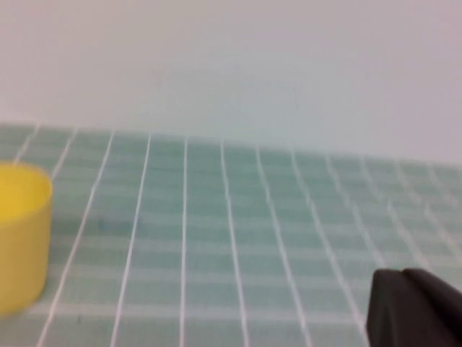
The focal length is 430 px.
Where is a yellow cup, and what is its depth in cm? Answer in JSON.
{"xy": [22, 234], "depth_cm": 28.8}
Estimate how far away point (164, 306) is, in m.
0.347
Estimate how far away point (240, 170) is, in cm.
55.5
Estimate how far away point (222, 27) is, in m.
0.542
